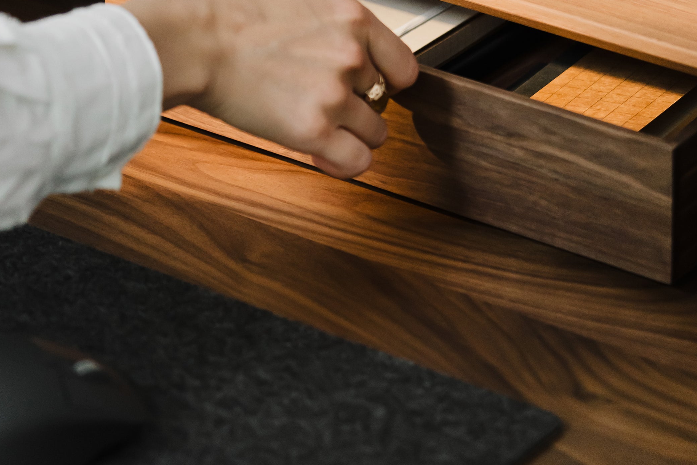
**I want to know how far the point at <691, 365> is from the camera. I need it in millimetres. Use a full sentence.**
Measured from the camera, the point at <691, 365> is 753 mm away.

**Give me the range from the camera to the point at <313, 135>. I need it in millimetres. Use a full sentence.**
The point at <313, 135> sits 784 mm from the camera.

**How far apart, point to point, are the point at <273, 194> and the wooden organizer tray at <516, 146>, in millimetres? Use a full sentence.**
The distance separating the point at <273, 194> and the wooden organizer tray at <516, 146> is roughly 145 mm.

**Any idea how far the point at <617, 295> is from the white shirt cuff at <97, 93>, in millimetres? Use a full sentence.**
As the crow flies, the point at <617, 295> to the white shirt cuff at <97, 93> is 279 mm.

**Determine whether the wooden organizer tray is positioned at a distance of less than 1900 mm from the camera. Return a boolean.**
True

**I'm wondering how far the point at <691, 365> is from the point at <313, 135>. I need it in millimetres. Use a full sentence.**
The Euclidean distance from the point at <313, 135> to the point at <691, 365> measures 212 mm.

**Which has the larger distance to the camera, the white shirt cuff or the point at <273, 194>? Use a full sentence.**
Of the white shirt cuff and the point at <273, 194>, the more distant from the viewpoint is the point at <273, 194>.

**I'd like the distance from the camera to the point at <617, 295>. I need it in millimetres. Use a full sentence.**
From where the picture was taken, the point at <617, 295> is about 798 mm away.

